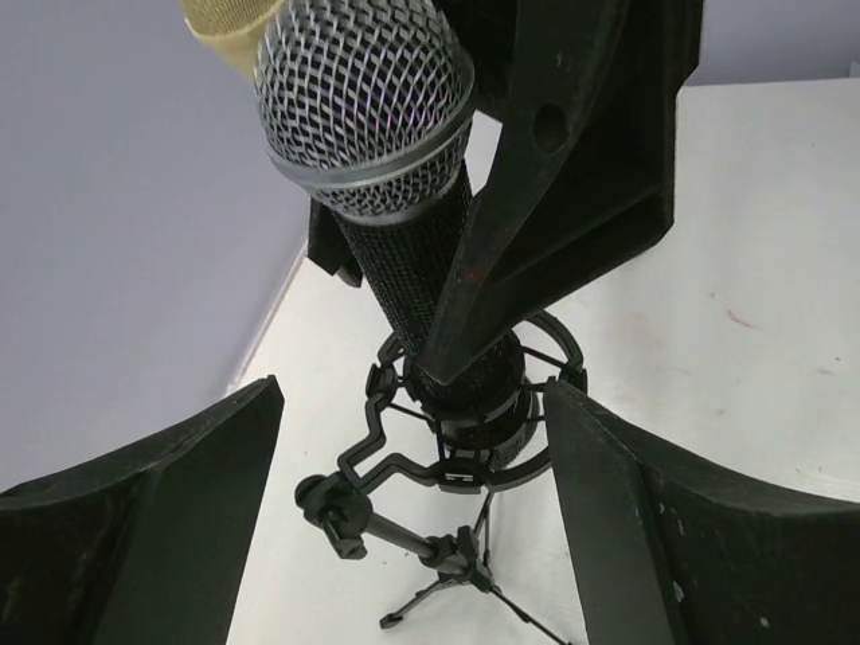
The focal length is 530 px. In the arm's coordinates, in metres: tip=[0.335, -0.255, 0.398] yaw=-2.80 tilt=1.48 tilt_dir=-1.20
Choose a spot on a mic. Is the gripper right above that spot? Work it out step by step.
Mic: at (366, 81)
Where the gripper would land: (576, 589)
Offset right in the image ≈ 0.015 m (measured in the arm's xy plane; from this camera angle, the point appears left of the landing spot)
Offset up in the image ≈ 0.040 m
Image right, in the arm's axes = (cos(yaw), sin(yaw)) = (cos(-2.80), sin(-2.80)) = (-0.942, -0.335)
Image up, in the arm's axes = (-sin(yaw), cos(yaw)) = (0.335, -0.942)
Move = offset right * image right + offset up * image up = 0.015 * (-0.942, -0.335) + 0.040 * (0.335, -0.942) = (-0.001, -0.043) m
New position = tip + move = (0.335, -0.255) + (-0.001, -0.043) = (0.334, -0.298) m
Distance to move = sqrt((-0.001)^2 + (-0.043)^2) = 0.043 m
Lined up (within 0.02 m)? 0.043 >= 0.02, so no
